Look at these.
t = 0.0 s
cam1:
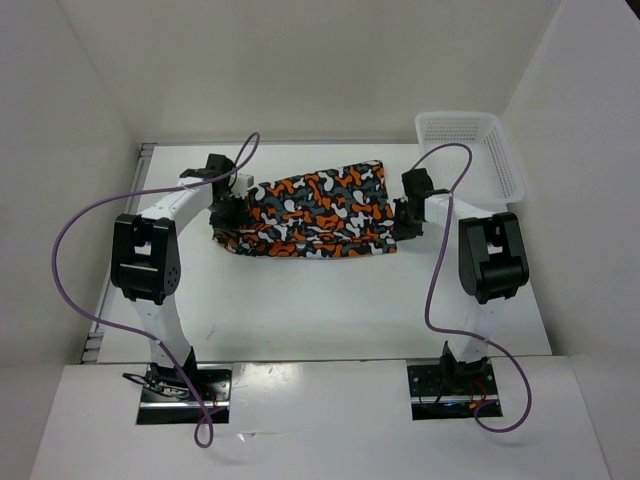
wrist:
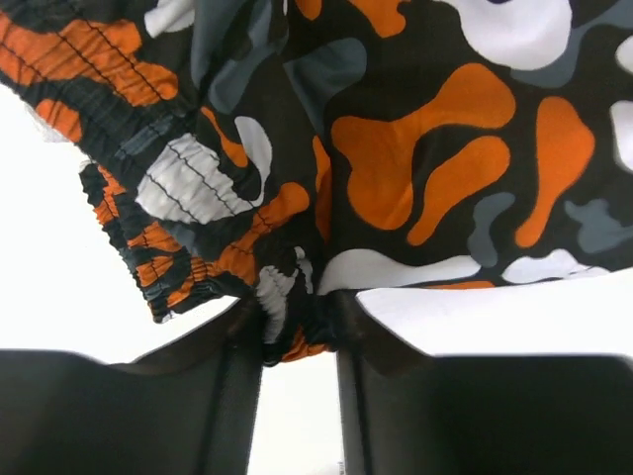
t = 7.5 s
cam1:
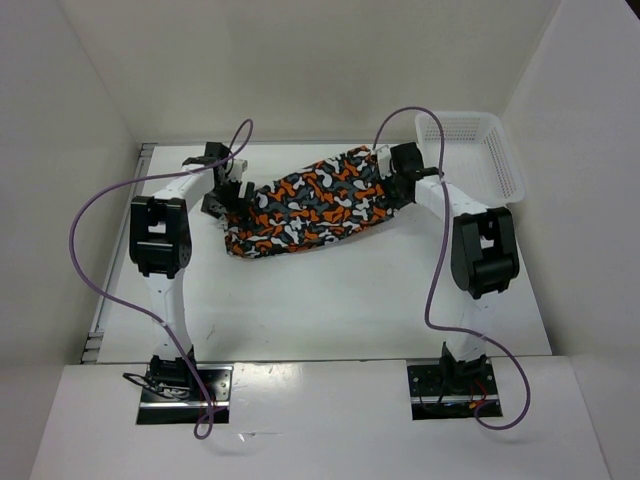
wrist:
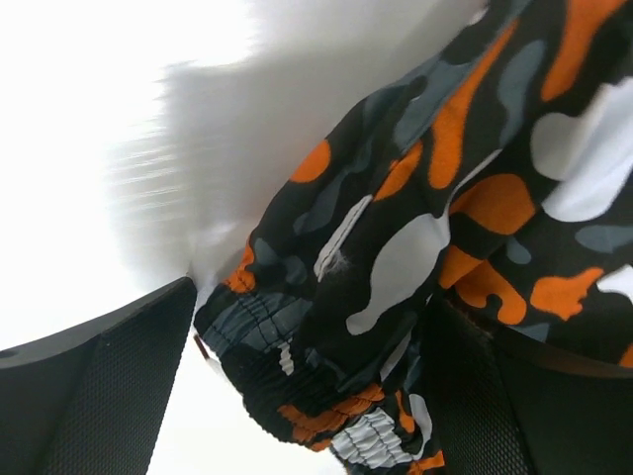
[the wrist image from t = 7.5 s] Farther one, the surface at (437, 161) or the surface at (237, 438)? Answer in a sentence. The surface at (237, 438) is the more distant one.
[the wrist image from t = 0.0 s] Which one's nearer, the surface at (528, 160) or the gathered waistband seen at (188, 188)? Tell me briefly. Looks like the gathered waistband seen at (188, 188).
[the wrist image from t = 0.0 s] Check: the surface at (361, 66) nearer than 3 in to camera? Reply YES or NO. NO.
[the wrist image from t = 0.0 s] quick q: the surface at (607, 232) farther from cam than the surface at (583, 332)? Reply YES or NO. NO.
